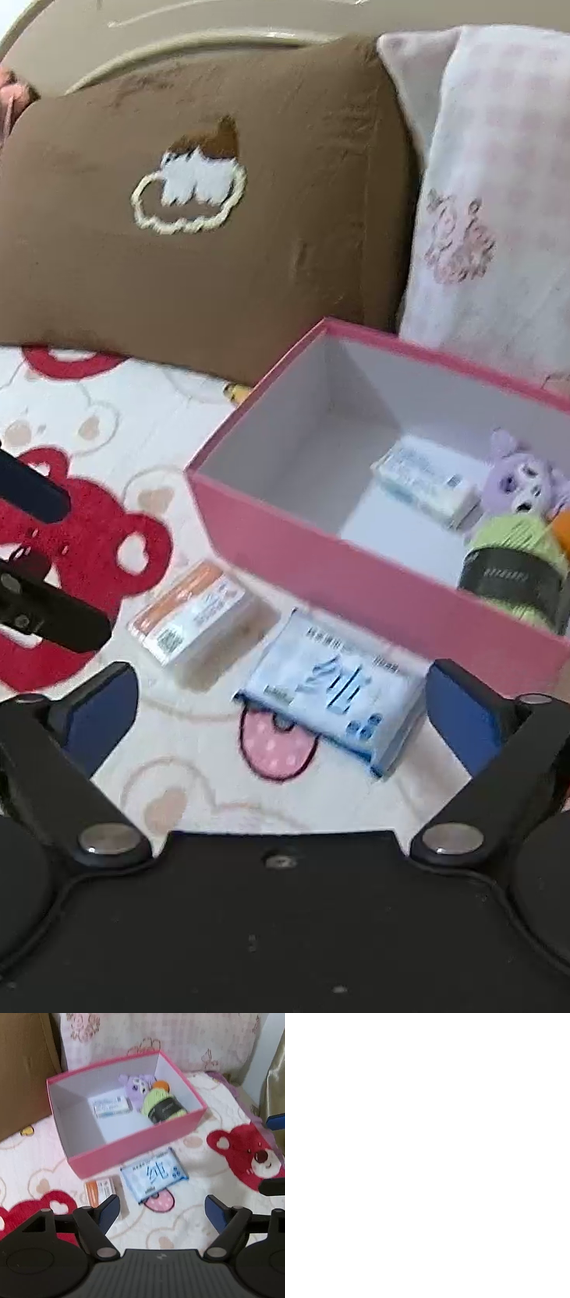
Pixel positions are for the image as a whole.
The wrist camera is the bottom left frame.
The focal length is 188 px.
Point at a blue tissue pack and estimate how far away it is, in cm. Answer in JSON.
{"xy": [155, 1174], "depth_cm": 39.2}
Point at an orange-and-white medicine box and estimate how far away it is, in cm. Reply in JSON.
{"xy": [103, 1191], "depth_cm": 35.1}
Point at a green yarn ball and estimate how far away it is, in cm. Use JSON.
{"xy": [164, 1106], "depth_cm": 39.9}
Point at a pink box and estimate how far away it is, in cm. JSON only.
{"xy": [133, 1147], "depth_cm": 36.3}
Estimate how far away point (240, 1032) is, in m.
0.466
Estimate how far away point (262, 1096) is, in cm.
72.3
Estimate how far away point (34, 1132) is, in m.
0.388
